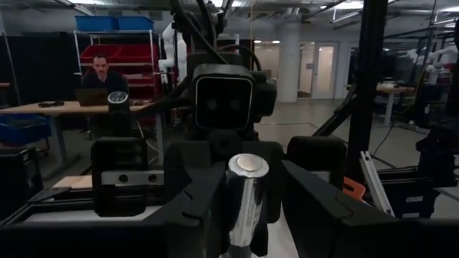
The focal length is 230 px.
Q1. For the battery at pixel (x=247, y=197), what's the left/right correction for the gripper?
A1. 0.4 centimetres to the left

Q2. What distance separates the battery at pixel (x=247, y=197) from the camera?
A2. ~8.8 centimetres

